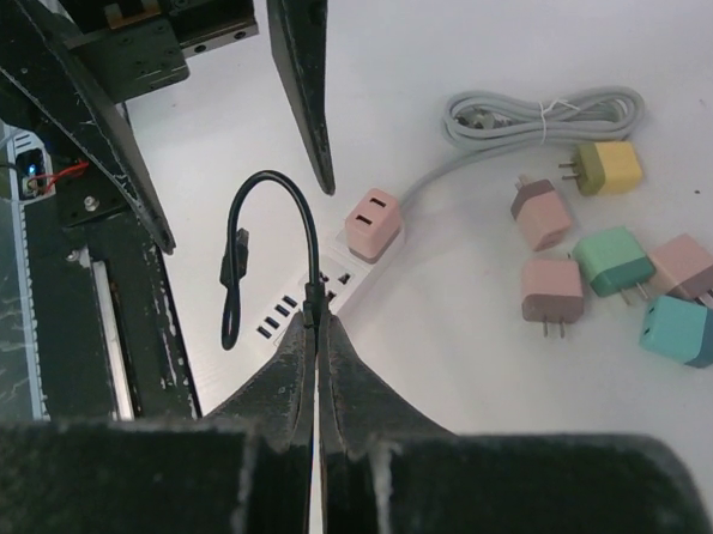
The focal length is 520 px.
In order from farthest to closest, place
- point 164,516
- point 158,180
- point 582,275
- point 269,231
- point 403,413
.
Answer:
point 158,180 > point 269,231 > point 582,275 > point 403,413 > point 164,516

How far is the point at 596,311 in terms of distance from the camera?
42.2cm

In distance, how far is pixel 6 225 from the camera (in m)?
0.48

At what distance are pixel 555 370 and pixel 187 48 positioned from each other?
0.34 metres

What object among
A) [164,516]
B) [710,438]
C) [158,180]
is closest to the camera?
[164,516]

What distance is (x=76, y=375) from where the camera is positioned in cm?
41.4

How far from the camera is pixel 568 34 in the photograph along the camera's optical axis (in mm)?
548

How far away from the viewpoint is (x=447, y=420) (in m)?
0.39

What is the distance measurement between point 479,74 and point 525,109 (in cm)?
9.0

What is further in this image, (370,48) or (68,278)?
(370,48)

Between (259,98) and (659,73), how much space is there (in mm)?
398

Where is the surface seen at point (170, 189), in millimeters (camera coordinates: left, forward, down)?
(181, 492, -75)

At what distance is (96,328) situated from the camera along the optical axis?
431mm

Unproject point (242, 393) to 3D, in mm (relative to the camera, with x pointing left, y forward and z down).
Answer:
(20, 91, 23)

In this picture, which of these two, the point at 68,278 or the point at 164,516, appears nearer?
the point at 164,516

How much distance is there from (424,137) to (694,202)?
9.40 inches

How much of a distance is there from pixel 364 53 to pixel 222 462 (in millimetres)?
573

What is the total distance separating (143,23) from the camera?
0.644 feet

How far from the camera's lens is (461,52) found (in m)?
0.55

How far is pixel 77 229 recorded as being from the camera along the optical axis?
47.3 cm

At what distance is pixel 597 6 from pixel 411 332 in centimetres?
41.7

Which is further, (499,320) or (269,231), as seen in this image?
(269,231)

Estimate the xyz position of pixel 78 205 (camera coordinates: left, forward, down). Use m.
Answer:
(0.268, 0.479, -0.059)
